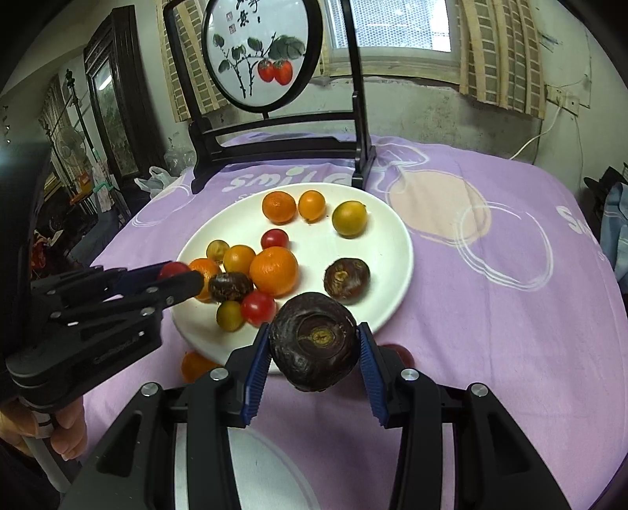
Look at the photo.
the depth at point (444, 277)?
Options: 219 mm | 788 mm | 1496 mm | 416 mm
219 mm
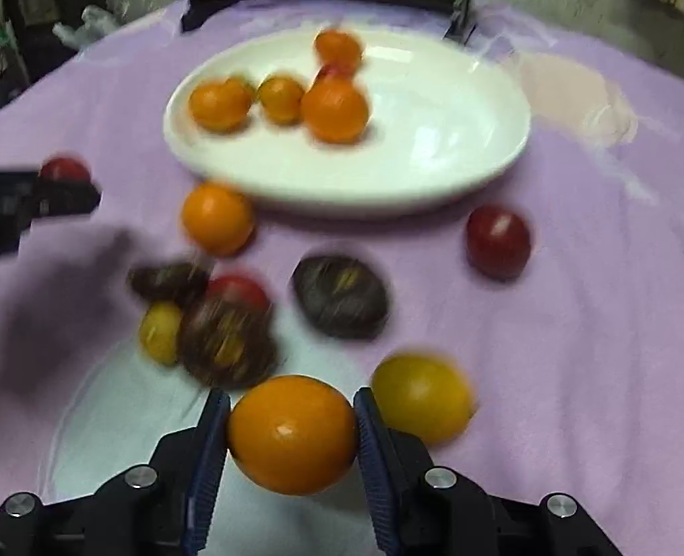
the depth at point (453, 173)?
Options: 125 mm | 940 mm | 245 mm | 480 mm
245 mm
